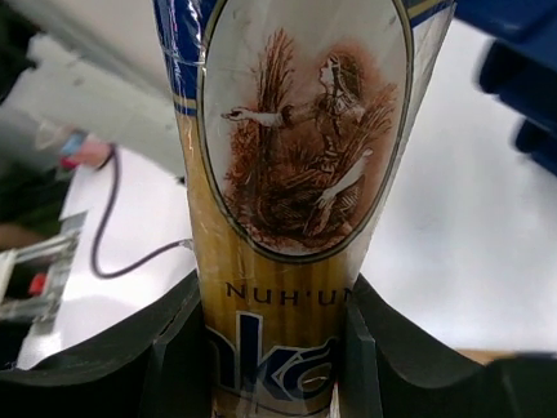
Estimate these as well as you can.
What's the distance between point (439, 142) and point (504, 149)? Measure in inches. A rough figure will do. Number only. 3
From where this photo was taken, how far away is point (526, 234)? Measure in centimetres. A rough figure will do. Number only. 46
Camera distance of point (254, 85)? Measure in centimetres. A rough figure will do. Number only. 8
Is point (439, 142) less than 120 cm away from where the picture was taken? yes
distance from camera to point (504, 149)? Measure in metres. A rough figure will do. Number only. 0.51
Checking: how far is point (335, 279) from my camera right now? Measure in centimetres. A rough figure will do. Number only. 10
